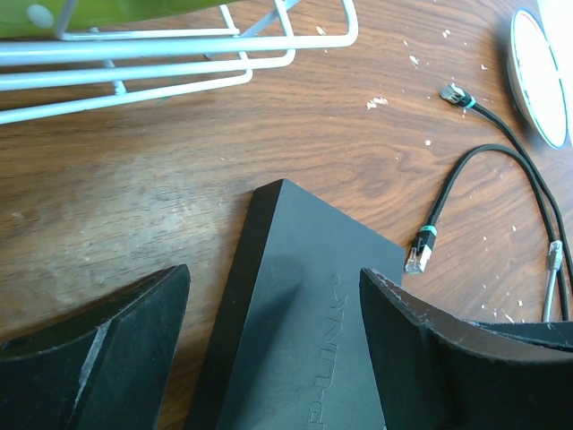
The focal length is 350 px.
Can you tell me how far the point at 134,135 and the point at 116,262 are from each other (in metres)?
0.054

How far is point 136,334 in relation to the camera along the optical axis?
0.096 m

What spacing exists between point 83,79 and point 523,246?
1.498ft

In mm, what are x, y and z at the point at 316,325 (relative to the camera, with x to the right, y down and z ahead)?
(11, 50, 163)

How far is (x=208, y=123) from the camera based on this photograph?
17.2 centimetres

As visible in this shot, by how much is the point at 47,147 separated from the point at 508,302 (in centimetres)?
40.6

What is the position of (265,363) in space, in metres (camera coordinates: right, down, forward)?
(-0.011, 0.060, 0.144)

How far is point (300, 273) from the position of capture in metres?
0.162

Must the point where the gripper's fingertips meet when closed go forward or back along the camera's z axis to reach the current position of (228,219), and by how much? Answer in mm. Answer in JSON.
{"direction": "forward", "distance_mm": 23}

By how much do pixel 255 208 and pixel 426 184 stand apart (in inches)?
6.96

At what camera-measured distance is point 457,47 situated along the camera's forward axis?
0.371 m

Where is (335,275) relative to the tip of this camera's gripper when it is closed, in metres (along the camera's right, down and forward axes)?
(0.030, 0.004, 0.027)

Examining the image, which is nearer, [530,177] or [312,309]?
[312,309]

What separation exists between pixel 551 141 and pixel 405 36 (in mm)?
316

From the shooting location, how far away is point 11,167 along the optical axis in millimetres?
121

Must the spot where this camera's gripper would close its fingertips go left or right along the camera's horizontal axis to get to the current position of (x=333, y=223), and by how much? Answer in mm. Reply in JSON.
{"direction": "right", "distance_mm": 29}

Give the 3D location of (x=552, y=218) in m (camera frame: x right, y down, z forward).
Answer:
(0.369, 0.000, 0.488)

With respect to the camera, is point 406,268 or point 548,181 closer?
point 406,268

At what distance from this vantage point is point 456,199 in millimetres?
319

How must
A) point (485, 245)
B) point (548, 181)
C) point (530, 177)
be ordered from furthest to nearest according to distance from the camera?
point (548, 181) > point (530, 177) > point (485, 245)

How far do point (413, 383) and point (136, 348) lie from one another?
7.5cm

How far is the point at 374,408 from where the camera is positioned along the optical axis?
18.0 cm

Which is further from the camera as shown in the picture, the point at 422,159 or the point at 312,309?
the point at 422,159

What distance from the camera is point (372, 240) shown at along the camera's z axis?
19.8cm

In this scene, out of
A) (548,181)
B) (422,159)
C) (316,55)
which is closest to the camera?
(316,55)

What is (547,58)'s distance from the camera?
537 mm

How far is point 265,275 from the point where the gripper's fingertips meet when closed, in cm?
0.4
